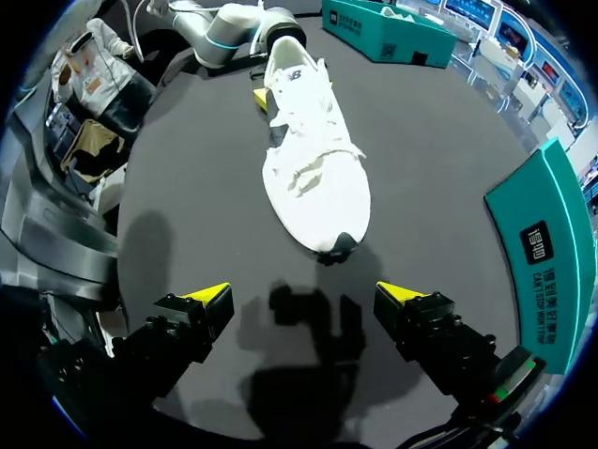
Question: 9 centimeters: is the surface at [172, 315] farther than that from the camera? Return a boolean.
Answer: False

Question: What depth would a depth sensor at the camera report for the surface at [202, 87]?
Answer: Its depth is about 35.8 centimeters.

Question: How far is the surface at [222, 353] from where the picture was taken?
Answer: The surface at [222, 353] sits about 18.7 centimeters away.

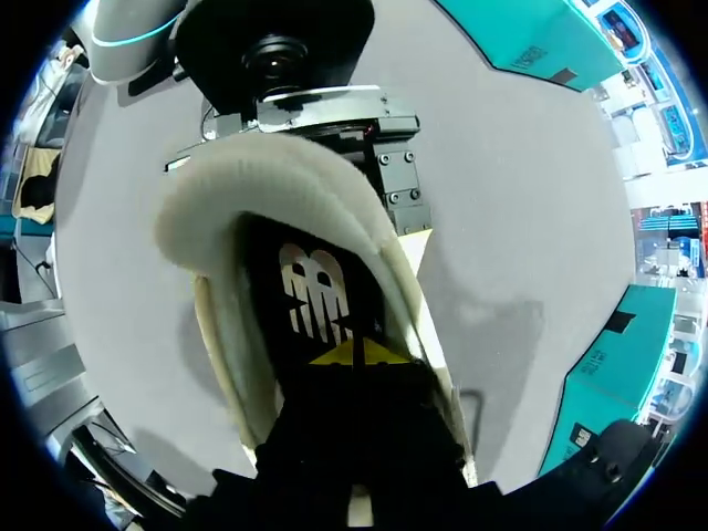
Question: 7.1 centimeters: is the surface at [502, 240] farther than that from the camera? Return a boolean.
Answer: True

Question: What depth would a depth sensor at the camera report for the surface at [491, 305]?
Answer: Its depth is about 16.7 centimeters.

Question: How far is the surface at [523, 108] from where the picture was taken?
Answer: The surface at [523, 108] sits about 17.3 centimeters away.

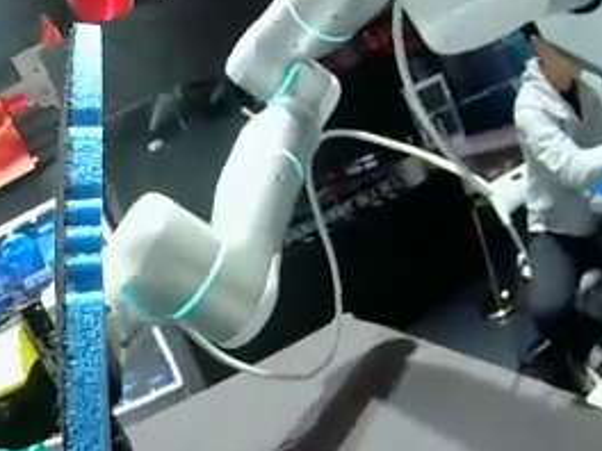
Question: 320 centimeters: is the surface at [121, 46] farther than that from the camera? Return a boolean.
Answer: False

Question: What depth would a depth sensor at the camera report for the surface at [375, 240]?
Answer: Its depth is about 274.6 centimeters.

Question: How far is the surface at [14, 224] from where the picture was taken?
Answer: The surface at [14, 224] sits about 487.8 centimeters away.

